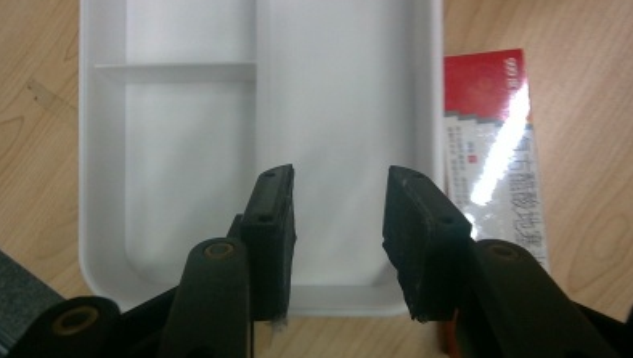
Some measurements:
depth from camera for the point at (74, 21)
Answer in centimeters. Roughly is fine. Return JSON.
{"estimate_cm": 18}
What's the depth to the point at (69, 134), in centimeters? Roughly is fine. Return JSON.
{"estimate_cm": 18}
I'd like to know the distance between the point at (74, 21) and the point at (251, 164). Answer in centimeters. Roughly is fine. Return JSON.
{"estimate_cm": 12}
What's the 3D distance the point at (346, 121) to the point at (439, 331), in centimeters? Roughly is fine. Return JSON.
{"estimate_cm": 11}
Estimate depth: the point at (439, 331). Answer in centimeters. Roughly is fine. Return JSON.
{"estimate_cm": 17}
Quick one: depth of the point at (262, 126), in centimeters? Roughly is fine. Return JSON.
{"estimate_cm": 18}
